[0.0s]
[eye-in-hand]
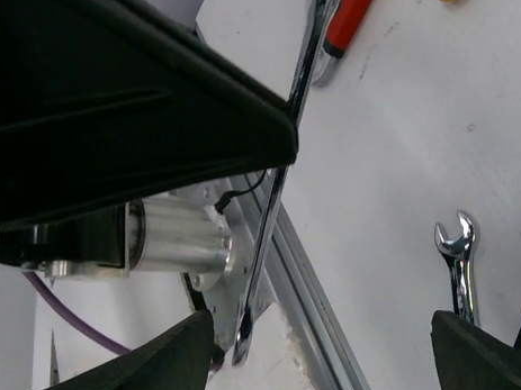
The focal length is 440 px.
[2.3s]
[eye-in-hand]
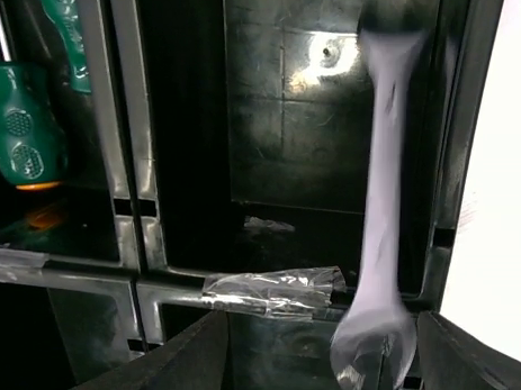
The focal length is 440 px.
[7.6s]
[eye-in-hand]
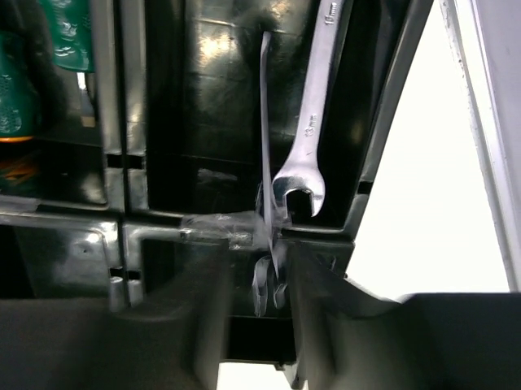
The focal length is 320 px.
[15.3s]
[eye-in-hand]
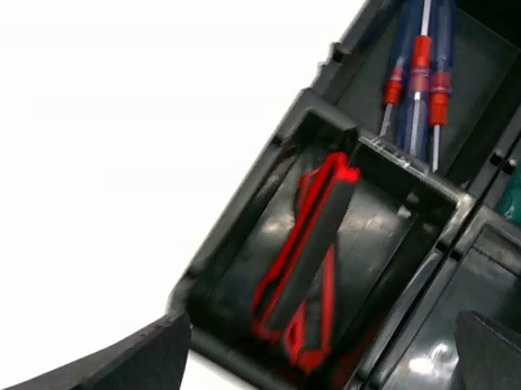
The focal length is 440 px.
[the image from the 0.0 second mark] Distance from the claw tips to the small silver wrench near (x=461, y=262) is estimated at 12 cm.
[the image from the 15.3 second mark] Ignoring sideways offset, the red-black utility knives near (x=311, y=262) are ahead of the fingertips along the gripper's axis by 9 cm.
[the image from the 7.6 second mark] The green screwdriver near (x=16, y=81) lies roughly 17 cm from the fingertips.
